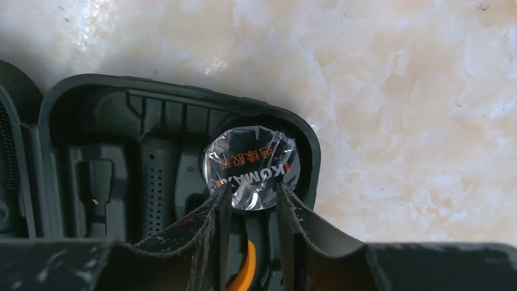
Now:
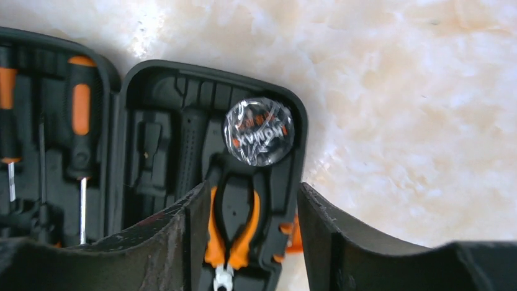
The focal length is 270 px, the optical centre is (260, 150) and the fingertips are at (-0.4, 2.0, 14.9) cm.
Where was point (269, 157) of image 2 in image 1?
[265, 199]
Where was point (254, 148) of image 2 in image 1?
[245, 190]
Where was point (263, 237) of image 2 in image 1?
[261, 289]
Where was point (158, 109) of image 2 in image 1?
[105, 141]
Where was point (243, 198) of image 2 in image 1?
[234, 246]
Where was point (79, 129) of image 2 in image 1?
out of view
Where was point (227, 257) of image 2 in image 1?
out of view
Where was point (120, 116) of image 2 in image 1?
[45, 157]
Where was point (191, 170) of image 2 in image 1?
[161, 218]
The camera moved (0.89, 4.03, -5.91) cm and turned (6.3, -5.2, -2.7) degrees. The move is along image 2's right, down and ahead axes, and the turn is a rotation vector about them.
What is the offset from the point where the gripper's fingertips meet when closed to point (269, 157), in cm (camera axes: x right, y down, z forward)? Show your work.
In image 1: (265, 199)
Lens distortion: small
Corrected for the turn = (265, 199) rotated by (-6.3, 5.2, 2.7) degrees = (287, 232)
Shift in y = 232 − 157 = 75 px
Pixels from centre = 232 − 150 = 82 px
Depth = (focal length × move down − pixels from centre × move ahead) / shift = (270 × 4.03 − 82 × (-5.91)) / 75 = (1088.1 − (-484.62)) / 75 = 1572.72 / 75 = 21.0 cm
Right of the camera = (x − centre x) × depth / focal length = (269 − 260) × 21.0 / 270 = 0.7 cm
Down from the camera = (y − centre y) × depth / focal length = (157 − 150) × 21.0 / 270 = 0.5 cm
From the fingertips = (right, down, depth) − fingertips = (0.7, 0.5, 21.0) − (-0.4, 2.0, 14.9) = (1.1, -1.5, 6.1) cm
Between the fingers? no
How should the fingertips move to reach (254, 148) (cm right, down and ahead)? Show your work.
In image 1: (245, 190)
Lens distortion: small
Corrected for the turn = (245, 190) rotated by (-6.3, 5.2, 2.7) degrees = (267, 221)
Shift in y = 221 − 148 = 73 px
Pixels from centre = 221 − 150 = 71 px
Depth = (focal length × move down − pixels from centre × move ahead) / shift = (270 × 4.03 − 71 × (-5.91)) / 73 = (1088.1 − (-419.61)) / 73 = 1507.71 / 73 = 20.7 cm
Right of the camera = (x − centre x) × depth / focal length = (254 − 260) × 20.7 / 270 = -0.5 cm
Down from the camera = (y − centre y) × depth / focal length = (148 − 150) × 20.7 / 270 = -0.2 cm
From the fingertips = (right, down, depth) − fingertips = (-0.5, -0.2, 20.7) − (-0.4, 2.0, 14.9) = (-0.1, -2.2, 5.8) cm
Between the fingers? no
